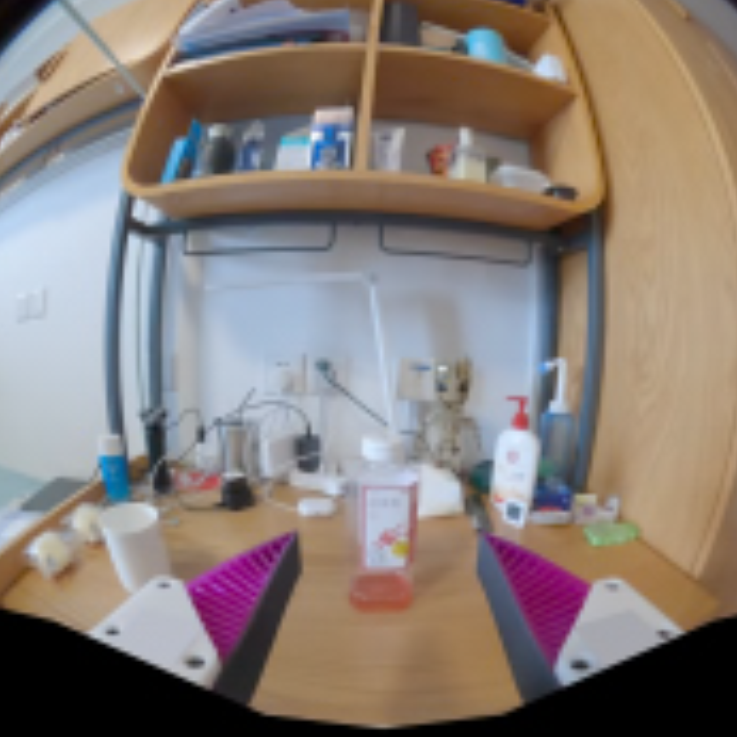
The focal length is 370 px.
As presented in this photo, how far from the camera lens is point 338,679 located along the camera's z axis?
0.231m

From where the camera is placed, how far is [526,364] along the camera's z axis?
0.790m

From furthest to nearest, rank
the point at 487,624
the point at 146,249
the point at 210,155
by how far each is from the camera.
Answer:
the point at 146,249, the point at 210,155, the point at 487,624

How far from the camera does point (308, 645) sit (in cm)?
27.5

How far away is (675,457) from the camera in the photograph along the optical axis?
1.214ft

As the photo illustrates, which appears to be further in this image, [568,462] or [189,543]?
[568,462]

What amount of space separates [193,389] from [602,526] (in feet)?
2.698

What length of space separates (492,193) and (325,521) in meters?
0.557

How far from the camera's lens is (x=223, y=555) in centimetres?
41.8

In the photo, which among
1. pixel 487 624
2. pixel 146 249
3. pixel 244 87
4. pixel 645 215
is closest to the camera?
pixel 487 624

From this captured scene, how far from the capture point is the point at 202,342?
2.437 feet

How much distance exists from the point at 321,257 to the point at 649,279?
0.614 meters

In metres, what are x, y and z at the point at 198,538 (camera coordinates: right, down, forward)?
(-0.246, 0.237, 0.450)

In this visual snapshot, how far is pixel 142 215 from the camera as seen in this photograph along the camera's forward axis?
690mm

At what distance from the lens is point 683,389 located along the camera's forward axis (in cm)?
36.6

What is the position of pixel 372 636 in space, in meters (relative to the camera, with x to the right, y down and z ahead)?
(0.001, 0.257, 0.291)

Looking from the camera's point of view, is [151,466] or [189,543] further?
[151,466]

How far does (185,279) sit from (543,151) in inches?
32.91

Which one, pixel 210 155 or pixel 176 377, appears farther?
pixel 176 377

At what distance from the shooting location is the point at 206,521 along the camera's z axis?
50.2 cm

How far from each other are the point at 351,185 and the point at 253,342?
0.388 meters

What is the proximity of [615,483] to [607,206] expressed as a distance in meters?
0.495

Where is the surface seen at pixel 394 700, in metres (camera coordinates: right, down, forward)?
(0.017, 0.262, 0.204)
